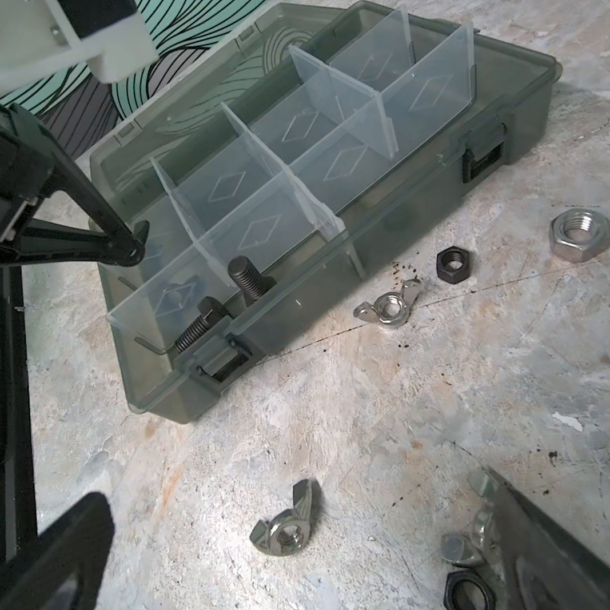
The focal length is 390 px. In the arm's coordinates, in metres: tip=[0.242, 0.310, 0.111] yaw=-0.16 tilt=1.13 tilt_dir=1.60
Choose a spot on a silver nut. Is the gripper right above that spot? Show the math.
Silver nut: pixel (581, 230)
Where the gripper would land: (378, 546)
Gap right in the picture ≈ 0.129 m
Gap up in the picture ≈ 0.131 m
Picture right, in the arm's axes = (cos(yaw), sin(yaw)) = (cos(-0.16), sin(-0.16)) = (0.987, -0.159)
Picture up, in the arm's axes = (-sin(yaw), cos(yaw)) = (0.159, 0.987)
Move = gap right × picture right + gap up × picture up = 0.129 × (0.987, -0.159) + 0.131 × (0.159, 0.987) = (0.148, 0.109) m
Goal = tip + move = (0.242, 0.310) + (0.148, 0.109) = (0.390, 0.419) m
Distance to move = √(0.148² + 0.109²) = 0.184 m
Lined up (within 0.02 m)? 0.184 ≥ 0.02, so no
